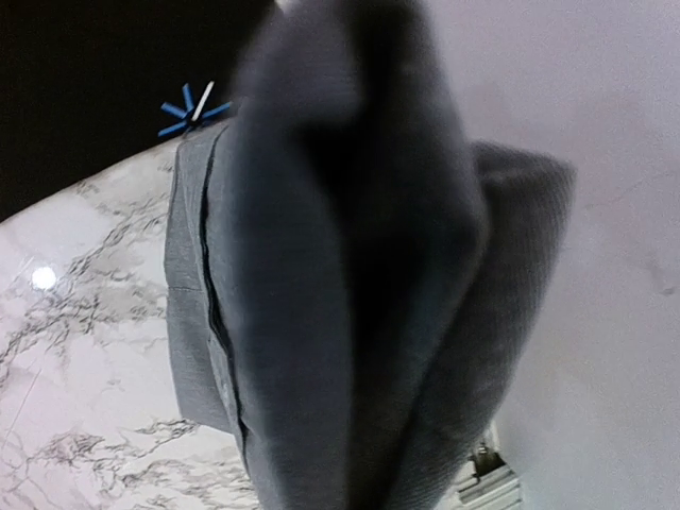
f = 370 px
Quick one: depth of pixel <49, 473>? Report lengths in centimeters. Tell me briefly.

Approximately 26.2 cm.

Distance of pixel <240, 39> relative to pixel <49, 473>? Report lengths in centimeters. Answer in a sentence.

They're about 45.6 cm apart.

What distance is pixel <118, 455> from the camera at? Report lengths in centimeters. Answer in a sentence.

That's 26.7 cm.

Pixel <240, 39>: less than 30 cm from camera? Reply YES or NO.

YES.

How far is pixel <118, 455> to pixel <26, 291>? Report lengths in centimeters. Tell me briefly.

approx 17.2 cm

